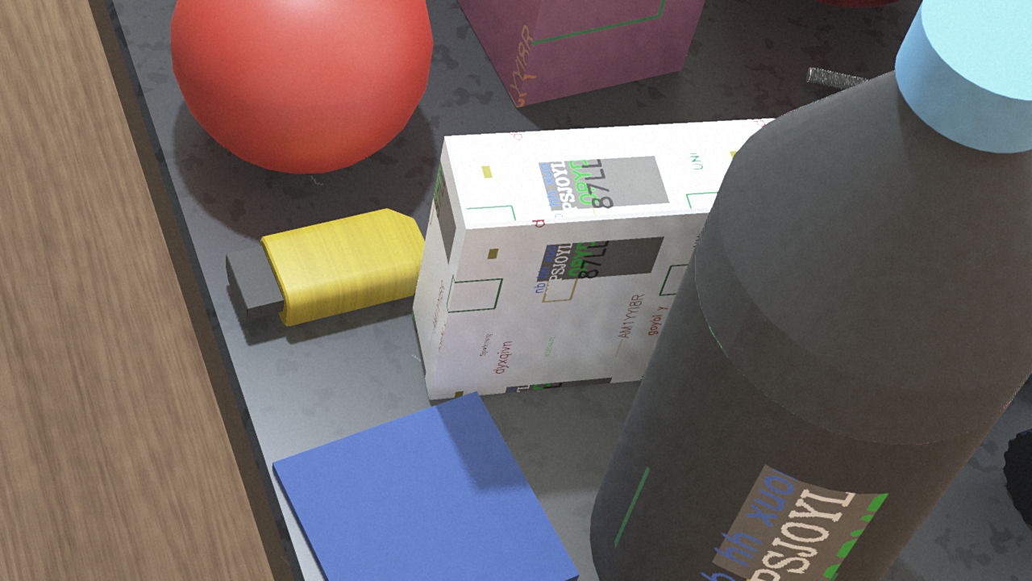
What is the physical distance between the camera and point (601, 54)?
498mm

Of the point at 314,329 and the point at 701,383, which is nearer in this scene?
the point at 701,383

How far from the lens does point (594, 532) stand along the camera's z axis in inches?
16.42

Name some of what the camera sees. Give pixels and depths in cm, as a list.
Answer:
- box (561,252): 39.5 cm

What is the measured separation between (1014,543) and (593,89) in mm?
179

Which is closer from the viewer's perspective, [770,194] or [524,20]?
[770,194]

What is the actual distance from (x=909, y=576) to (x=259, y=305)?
0.587 feet

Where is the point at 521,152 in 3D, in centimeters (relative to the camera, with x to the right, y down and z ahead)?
(0.1, -3.2, 39.5)

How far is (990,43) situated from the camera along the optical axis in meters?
0.278

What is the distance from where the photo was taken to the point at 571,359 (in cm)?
43.6

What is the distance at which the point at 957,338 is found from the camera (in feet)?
0.987

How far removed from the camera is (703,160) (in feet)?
1.320

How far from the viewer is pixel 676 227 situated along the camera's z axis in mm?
397

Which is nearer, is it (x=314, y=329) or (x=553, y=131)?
(x=553, y=131)

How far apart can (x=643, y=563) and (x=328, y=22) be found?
0.156 m

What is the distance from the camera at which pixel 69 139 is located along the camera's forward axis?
137.2 centimetres

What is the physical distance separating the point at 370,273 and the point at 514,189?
2.69 inches

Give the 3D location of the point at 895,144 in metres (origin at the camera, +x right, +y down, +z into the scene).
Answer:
(0.065, -0.025, 0.292)
